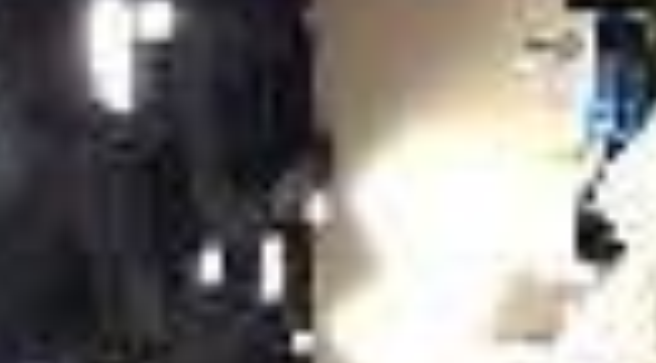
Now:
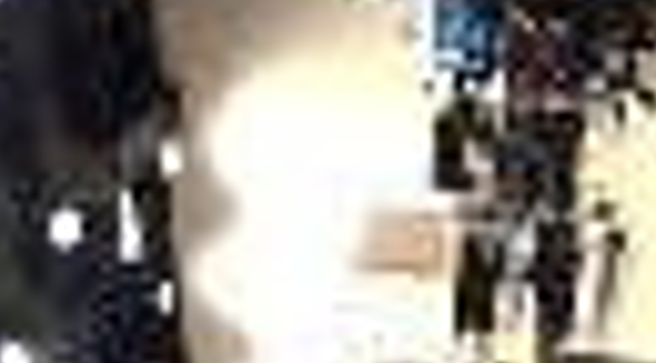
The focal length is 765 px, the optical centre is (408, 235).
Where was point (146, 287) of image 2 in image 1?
[281, 332]
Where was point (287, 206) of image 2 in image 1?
[431, 269]
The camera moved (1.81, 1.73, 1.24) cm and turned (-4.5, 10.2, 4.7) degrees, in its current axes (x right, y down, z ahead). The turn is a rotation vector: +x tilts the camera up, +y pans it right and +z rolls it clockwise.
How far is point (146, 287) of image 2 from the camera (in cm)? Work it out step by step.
Match in image 1: (281, 332)
Lens distortion: too large to triangulate
Depth by eye ≈ 610.6 cm
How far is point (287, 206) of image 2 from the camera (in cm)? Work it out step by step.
Match in image 1: (431, 269)
Lens distortion: small
Without the rotation = (431, 269) rotated by (4.5, -10.2, -4.7) degrees = (294, 212)
Disparity in x = 294 - 287 = 7 px, too small to triangulate
Depth by eye ≈ 595.7 cm
